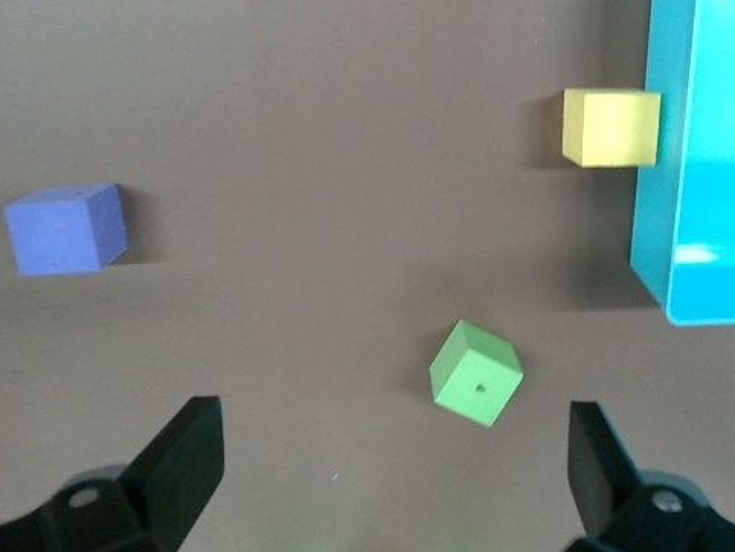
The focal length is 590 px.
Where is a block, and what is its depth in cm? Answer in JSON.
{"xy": [475, 372], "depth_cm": 51.8}
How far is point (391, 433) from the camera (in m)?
0.60
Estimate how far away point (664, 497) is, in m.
0.10
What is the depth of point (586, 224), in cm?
56.2
